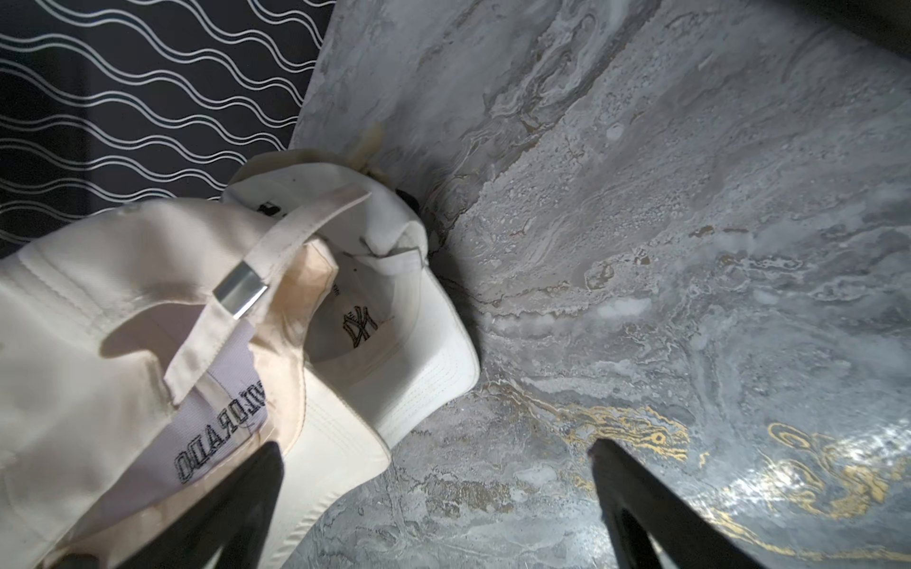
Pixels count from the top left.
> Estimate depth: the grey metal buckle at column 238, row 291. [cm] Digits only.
15.5
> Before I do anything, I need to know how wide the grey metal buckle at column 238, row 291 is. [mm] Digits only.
22
